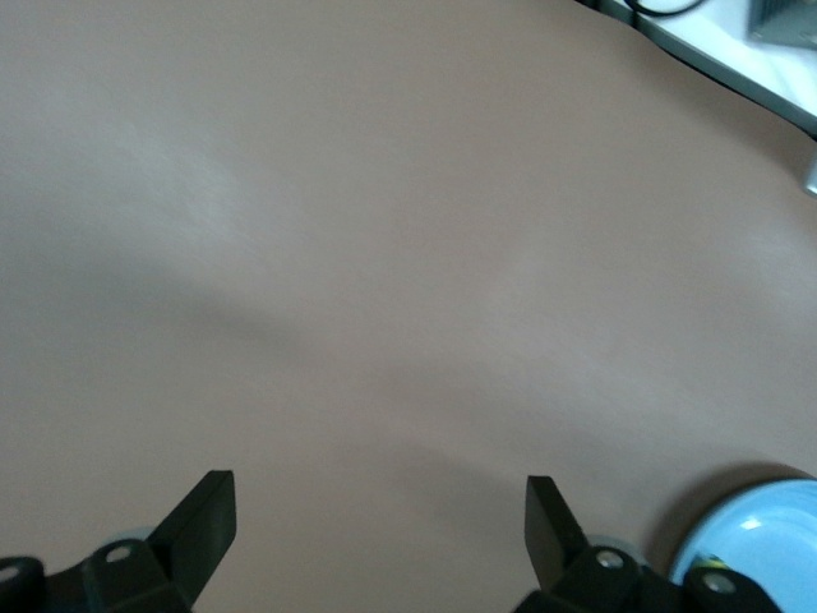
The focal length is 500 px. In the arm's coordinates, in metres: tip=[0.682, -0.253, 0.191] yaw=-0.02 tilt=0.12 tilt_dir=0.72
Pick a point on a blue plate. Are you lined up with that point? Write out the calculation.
Blue plate: at (772, 531)
Where the gripper would land: (374, 397)
Error right in the picture ≈ 0.301 m
Error up in the picture ≈ -0.113 m
Picture right, in the arm's axes = (cos(yaw), sin(yaw)) = (cos(-0.02), sin(-0.02)) = (1.000, -0.020)
Picture up, in the arm's axes = (-sin(yaw), cos(yaw)) = (0.020, 1.000)
Move = error right × picture right + error up × picture up = 0.301 × (1.000, -0.020) + (-0.113) × (0.020, 1.000) = (0.299, -0.119) m
Target = tip + move = (0.682, -0.253) + (0.299, -0.119) = (0.981, -0.372) m
Length of the move = √(0.299² + (-0.119)²) = 0.322 m
Lined up (within 0.02 m)? 0.322 ≥ 0.02, so no
